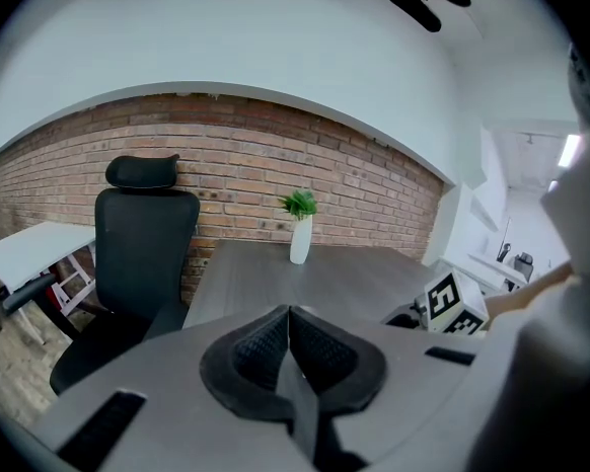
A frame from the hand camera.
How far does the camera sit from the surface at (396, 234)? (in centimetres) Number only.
107.9
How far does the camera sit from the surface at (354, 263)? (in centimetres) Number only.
70.9
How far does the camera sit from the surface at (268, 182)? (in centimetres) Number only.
70.2
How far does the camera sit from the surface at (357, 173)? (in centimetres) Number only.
82.3
